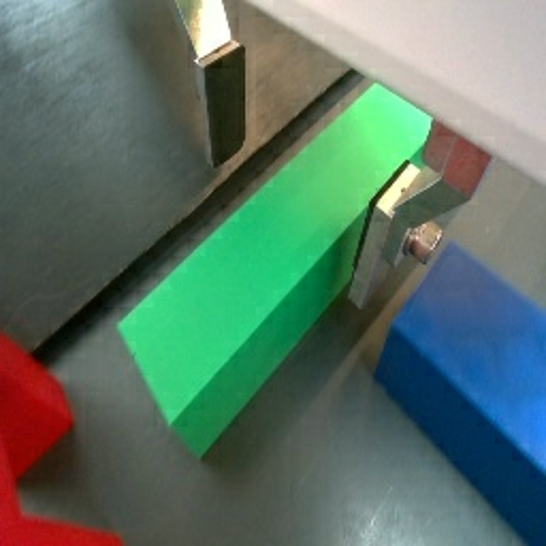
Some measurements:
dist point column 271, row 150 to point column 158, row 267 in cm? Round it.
9 centimetres
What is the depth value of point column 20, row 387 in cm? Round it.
12 centimetres
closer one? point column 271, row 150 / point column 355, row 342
Point column 355, row 342
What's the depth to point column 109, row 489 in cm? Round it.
13 centimetres
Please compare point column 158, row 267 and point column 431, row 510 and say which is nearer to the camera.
Point column 431, row 510
